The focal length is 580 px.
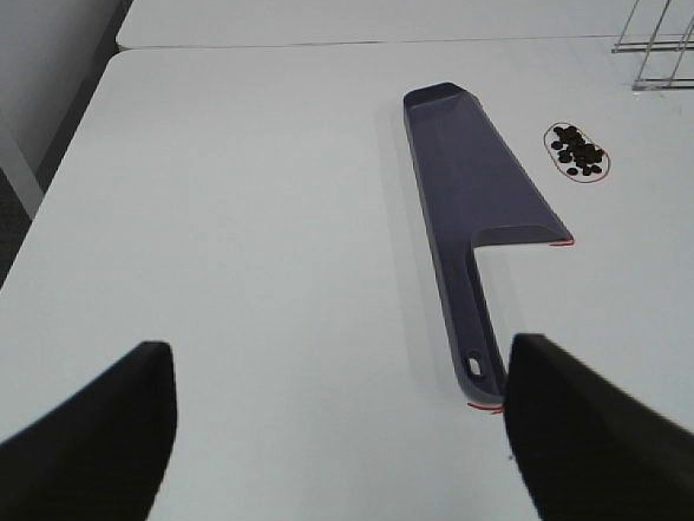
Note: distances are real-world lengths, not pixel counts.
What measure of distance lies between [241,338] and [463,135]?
0.925 ft

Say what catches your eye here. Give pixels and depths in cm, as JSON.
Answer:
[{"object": "beans", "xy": [578, 152], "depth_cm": 52.8}]

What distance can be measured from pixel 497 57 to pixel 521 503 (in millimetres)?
455

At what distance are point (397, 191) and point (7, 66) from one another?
14.97 inches

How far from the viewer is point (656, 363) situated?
1.318ft

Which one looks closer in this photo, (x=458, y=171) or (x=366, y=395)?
(x=366, y=395)

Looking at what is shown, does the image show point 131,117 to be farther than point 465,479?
Yes

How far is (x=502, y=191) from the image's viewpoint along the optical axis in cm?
49.9

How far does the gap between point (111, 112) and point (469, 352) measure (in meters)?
0.419

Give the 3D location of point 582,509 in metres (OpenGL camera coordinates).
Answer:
(0.036, -0.038, -0.094)

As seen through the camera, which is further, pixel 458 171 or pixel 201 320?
pixel 458 171

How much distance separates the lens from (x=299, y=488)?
35.5cm

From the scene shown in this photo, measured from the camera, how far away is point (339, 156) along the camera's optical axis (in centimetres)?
53.1

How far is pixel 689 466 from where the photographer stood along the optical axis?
0.249 feet

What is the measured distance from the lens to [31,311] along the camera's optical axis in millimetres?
435

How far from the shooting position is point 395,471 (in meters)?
0.360

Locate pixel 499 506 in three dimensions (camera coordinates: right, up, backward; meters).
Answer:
(0.088, -0.141, -0.348)

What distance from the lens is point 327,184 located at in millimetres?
509
